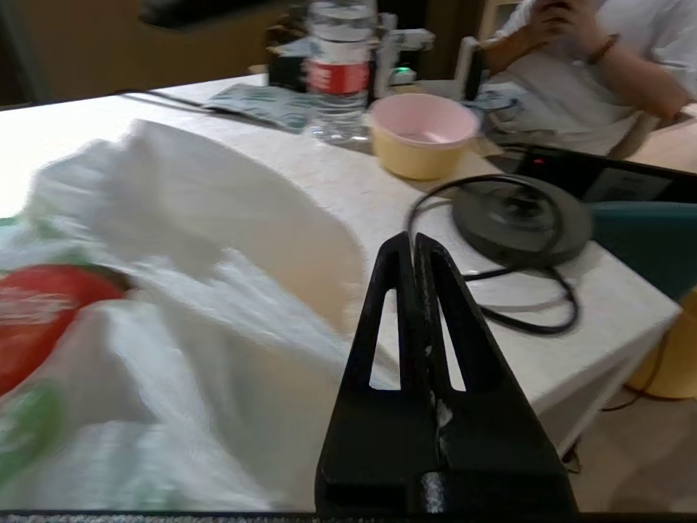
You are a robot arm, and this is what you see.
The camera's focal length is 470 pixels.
- the surface at column 314, row 72 camera range: 54 centimetres
- lens-to-surface at column 652, row 432 distance: 133 centimetres
- the surface at column 288, row 35 camera distance: 64 centimetres
- depth of the surface at column 377, row 175: 55 centimetres
- farther target (the surface at column 479, row 239, the surface at column 646, row 232): The surface at column 646, row 232
- the surface at column 283, row 54 camera range: 64 centimetres
- the surface at column 377, row 175 / the surface at column 652, row 432 distance: 132 centimetres
- measured distance the surface at column 283, row 54 to the surface at column 479, row 239: 39 centimetres
